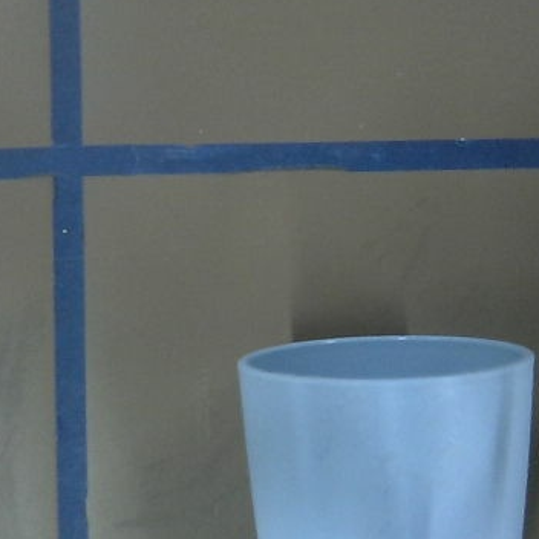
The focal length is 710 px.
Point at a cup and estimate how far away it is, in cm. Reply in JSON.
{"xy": [386, 441], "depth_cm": 16.5}
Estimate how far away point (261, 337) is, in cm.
23.5
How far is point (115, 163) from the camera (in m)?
0.232
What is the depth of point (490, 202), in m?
0.235
